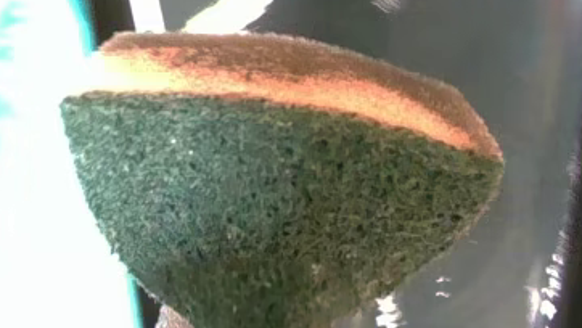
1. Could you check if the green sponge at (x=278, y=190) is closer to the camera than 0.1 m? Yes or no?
yes
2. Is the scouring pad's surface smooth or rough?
It looks rough and fibrous.
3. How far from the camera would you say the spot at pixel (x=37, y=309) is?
About 0.265 m.
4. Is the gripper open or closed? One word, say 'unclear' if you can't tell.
Unclear
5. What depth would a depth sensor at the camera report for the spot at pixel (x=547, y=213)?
Somewhere near 0.224 m.
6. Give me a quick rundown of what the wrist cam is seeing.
A two-layer scouring sponge fills most of the view, with a rough dark green side and an orange-brown foam strip along the top. Behind it is a shiny dark grey surface with bright reflections. The left edge is blown out to white with a cyan fringe.
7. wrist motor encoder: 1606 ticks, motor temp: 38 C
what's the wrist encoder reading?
1606 ticks
